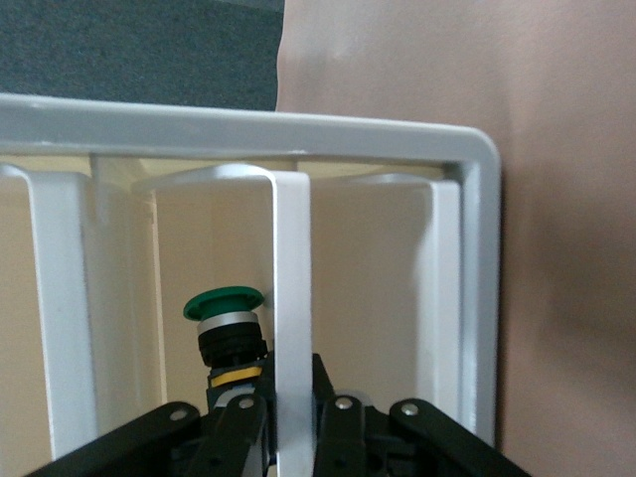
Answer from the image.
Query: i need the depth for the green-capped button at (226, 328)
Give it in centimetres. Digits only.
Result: 18.5
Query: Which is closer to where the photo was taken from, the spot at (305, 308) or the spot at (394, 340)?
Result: spot at (305, 308)
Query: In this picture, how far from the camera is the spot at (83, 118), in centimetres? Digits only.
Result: 10.0
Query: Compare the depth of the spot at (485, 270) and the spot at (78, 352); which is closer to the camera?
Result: spot at (78, 352)
